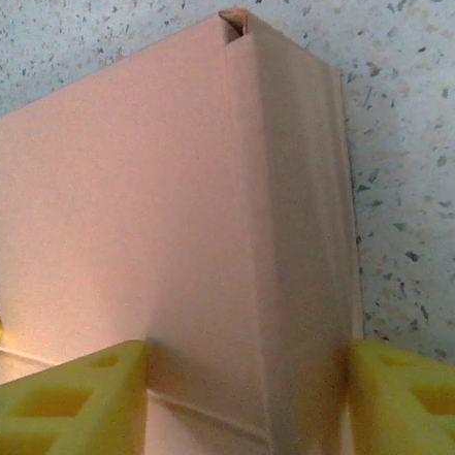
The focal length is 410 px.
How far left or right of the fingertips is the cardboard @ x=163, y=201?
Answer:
Left by 0.7 in.
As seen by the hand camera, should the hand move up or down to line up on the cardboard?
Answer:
Up.
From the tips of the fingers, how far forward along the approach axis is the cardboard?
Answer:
0.2 in.
